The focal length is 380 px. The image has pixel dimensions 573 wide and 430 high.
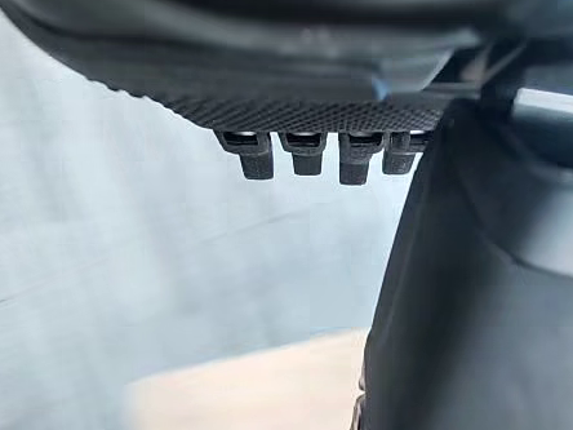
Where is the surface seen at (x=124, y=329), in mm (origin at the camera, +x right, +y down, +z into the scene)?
(-260, 187, 644)

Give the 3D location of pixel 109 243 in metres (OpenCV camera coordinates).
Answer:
(-0.295, 0.049, 0.682)

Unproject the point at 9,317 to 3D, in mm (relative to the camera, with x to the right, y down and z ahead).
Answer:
(-376, 141, 560)

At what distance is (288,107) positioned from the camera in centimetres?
6.7

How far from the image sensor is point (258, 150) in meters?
0.13

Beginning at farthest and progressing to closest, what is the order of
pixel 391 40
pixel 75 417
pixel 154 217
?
pixel 154 217, pixel 75 417, pixel 391 40

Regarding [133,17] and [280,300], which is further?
[280,300]

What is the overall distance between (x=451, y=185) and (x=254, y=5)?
0.102 ft

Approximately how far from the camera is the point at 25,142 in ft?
2.16

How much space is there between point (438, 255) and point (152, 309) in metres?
0.70

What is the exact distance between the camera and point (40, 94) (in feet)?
2.30

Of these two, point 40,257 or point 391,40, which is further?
point 40,257

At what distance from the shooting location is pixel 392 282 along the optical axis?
2.33 inches

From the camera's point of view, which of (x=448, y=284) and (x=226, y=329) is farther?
(x=226, y=329)

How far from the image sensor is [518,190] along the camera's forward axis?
43mm

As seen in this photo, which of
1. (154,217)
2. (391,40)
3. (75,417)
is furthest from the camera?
(154,217)

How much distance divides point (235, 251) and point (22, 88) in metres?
0.45

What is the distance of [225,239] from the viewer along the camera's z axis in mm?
836

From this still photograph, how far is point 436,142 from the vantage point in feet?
0.17

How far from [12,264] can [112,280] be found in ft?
0.44

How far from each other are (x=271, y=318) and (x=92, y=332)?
1.155 ft

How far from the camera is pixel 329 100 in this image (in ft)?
0.19
